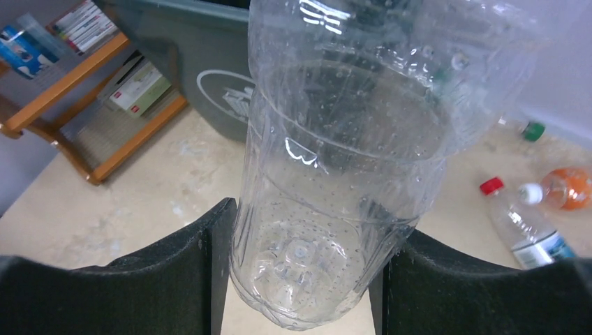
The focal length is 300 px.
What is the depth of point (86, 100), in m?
0.61
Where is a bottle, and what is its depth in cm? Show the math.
Pixel: (529, 235)
Endpoints: (502, 239), (539, 211)
Size in the image = √((539 − 502)² + (239 − 211)²) = 46 px
Actual size ≈ 6.4 cm
Distance from the camera = focal length × actual size ÷ size in the image = 300 × 6.4 ÷ 46 = 41.7 cm
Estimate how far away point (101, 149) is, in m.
0.58
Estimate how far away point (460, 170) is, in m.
0.51
